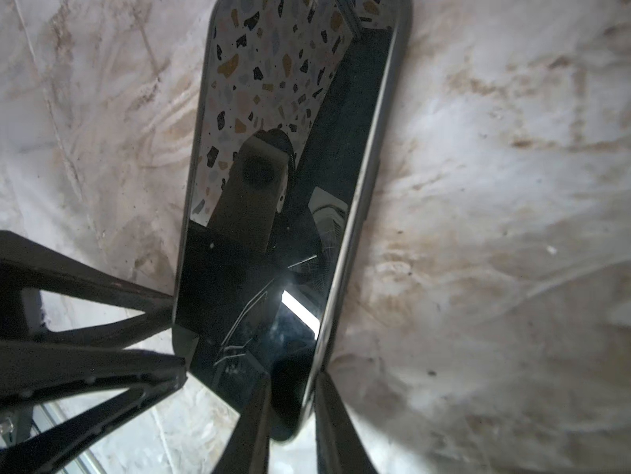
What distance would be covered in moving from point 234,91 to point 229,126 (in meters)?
0.012

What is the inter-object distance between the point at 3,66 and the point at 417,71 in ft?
0.944

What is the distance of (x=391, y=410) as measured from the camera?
3.87 inches

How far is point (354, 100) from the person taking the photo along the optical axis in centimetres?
8.4

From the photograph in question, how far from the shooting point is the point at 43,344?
0.252 feet

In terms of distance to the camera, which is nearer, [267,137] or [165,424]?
[267,137]

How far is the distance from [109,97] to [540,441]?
22.6 centimetres

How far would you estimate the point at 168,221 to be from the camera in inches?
5.12

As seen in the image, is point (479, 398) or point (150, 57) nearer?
point (479, 398)

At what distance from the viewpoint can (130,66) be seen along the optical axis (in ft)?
0.423

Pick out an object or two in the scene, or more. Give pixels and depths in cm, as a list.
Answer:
- glossy phone (280,205): 9.4 cm

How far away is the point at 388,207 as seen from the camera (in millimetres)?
91

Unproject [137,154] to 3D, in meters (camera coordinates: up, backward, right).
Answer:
(0.041, -0.134, -0.095)

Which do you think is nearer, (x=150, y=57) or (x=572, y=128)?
(x=572, y=128)

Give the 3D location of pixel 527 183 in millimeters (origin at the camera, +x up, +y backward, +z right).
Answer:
(14, -77, 58)

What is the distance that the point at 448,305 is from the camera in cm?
8.8

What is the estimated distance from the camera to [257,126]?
0.095 metres

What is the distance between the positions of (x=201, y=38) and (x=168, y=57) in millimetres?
21
